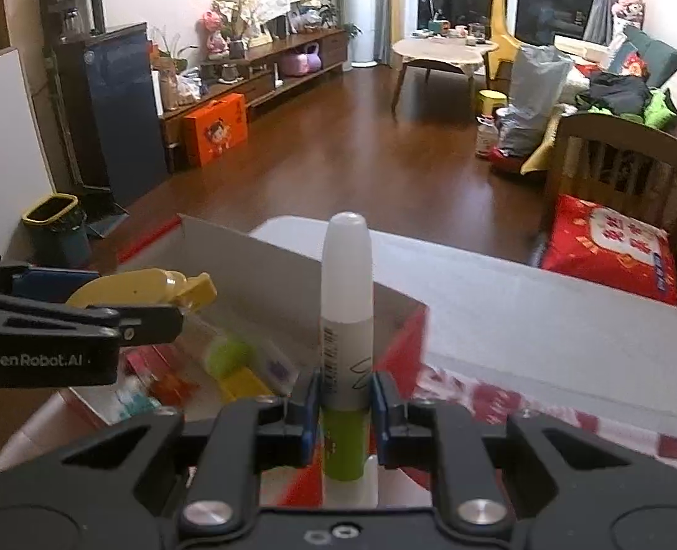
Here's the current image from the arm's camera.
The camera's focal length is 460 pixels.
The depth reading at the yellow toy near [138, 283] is 0.7 feet.
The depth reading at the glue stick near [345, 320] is 0.4 feet.
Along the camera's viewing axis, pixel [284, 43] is 10.7 feet out.
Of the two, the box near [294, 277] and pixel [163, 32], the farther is pixel [163, 32].
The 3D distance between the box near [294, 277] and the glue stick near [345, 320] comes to 0.9 feet.
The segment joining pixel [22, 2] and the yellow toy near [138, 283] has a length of 7.5 feet.
